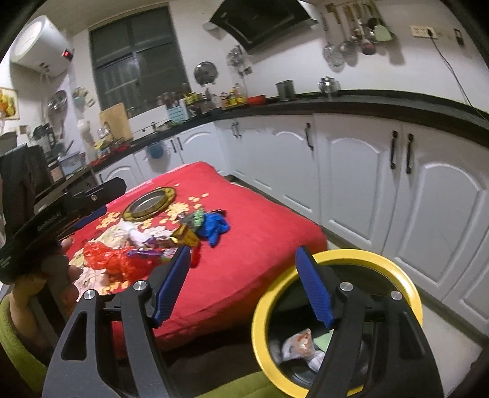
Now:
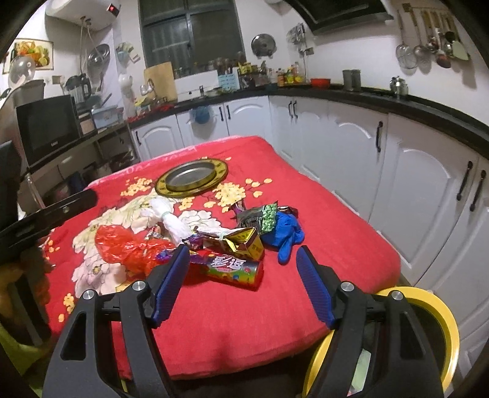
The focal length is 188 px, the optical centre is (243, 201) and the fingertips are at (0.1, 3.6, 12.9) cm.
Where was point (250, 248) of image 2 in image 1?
[185, 238]
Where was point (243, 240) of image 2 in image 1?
[179, 232]
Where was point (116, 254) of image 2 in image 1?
[100, 261]
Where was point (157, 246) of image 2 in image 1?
[127, 250]
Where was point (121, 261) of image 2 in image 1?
[104, 265]
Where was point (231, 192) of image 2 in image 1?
[178, 209]
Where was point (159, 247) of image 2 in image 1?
[128, 250]
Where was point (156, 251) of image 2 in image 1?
[126, 253]
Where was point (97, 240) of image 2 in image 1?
[85, 253]
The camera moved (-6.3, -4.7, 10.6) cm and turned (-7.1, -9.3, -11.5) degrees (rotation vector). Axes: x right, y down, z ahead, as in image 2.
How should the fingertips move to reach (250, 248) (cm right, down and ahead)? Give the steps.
Same point in image 1: (185, 238)
Lens distortion: small
With the camera's turn undone = (185, 238) rotated by (7.1, 9.3, 11.5) degrees = (214, 205)
Shift in y = 205 - 248 = -43 px
Pixels from centre = 205 - 201 = 4 px
Depth = (focal length * move down - pixels from centre * move ahead) / shift = (188 * (-4.7) - 4 * 10.6) / (-43) = (-883.6 - 42.4) / (-43) = -926 / (-43) = 21.5 cm
Right of the camera ≈ 0.9 cm
Down from the camera ≈ 5.5 cm
From the fingertips = (right, down, depth) - fingertips = (0.9, 5.5, 21.5) - (0.1, 3.6, 12.9) = (0.8, 1.9, 8.6) cm
If I closed now, would that point be between the fingertips? no
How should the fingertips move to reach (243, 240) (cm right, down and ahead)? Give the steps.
Same point in image 1: (179, 232)
Lens distortion: small
With the camera's turn undone = (179, 232) rotated by (7.1, 9.3, 11.5) degrees = (209, 198)
Shift in y = 198 - 240 = -42 px
Pixels from centre = 198 - 201 = -3 px
Depth = (focal length * move down - pixels from centre * move ahead) / shift = (188 * (-4.7) - (-3) * 10.6) / (-42) = (-883.6 - (-31.8)) / (-42) = -851.8 / (-42) = 20.3 cm
Right of the camera = (x - centre x) * depth / focal length = (243 - 243) * 20.3 / 188 = 0.0 cm
Down from the camera = (y - centre y) * depth / focal length = (240 - 201) * 20.3 / 188 = 4.2 cm
From the fingertips = (right, down, depth) - fingertips = (0.0, 4.2, 20.3) - (0.1, 3.6, 12.9) = (-0.1, 0.6, 7.4) cm
If I closed now, would that point be between the fingertips? no
